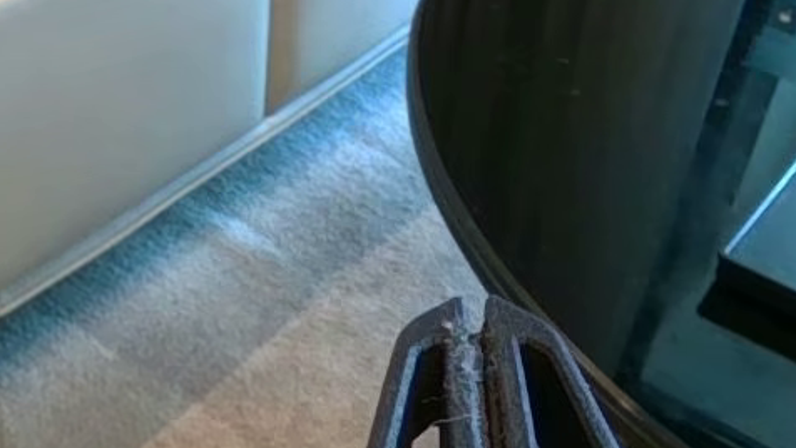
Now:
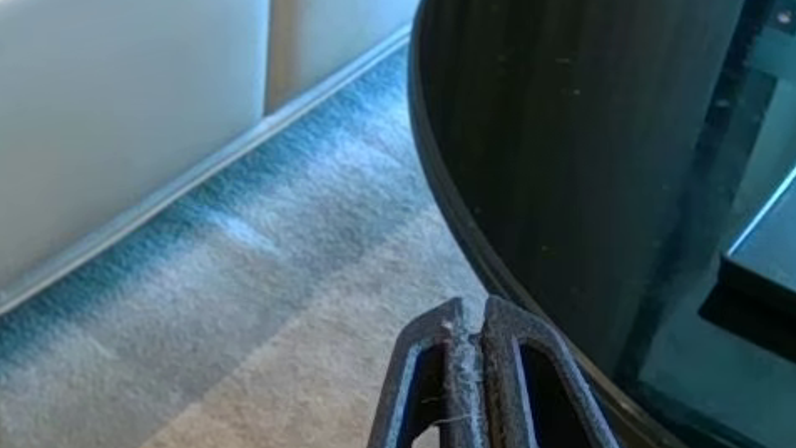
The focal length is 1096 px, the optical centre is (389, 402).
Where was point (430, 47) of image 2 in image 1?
[429, 48]
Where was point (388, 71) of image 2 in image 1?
[388, 71]
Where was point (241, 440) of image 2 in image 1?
[242, 440]
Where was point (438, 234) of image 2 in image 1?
[438, 235]
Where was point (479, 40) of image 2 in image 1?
[478, 41]
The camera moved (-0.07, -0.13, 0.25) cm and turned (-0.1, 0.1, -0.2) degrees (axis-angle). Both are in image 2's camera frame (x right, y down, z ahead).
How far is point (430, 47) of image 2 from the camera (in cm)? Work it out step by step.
Match in image 1: (429, 48)
Lens distortion: small
Corrected for the turn = (429, 48) rotated by (0.1, -0.1, 0.2) degrees = (428, 46)
Parallax in x = 428 - 430 = -2 px, too small to triangulate
Estimated depth ~ 70.4 cm
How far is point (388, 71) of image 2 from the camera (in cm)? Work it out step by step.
Match in image 1: (388, 71)
Lens distortion: small
Corrected for the turn = (388, 71) rotated by (0.1, -0.1, 0.2) degrees = (387, 69)
Parallax in y = 69 - 71 = -2 px, too small to triangulate
Estimated depth ~ 152.3 cm
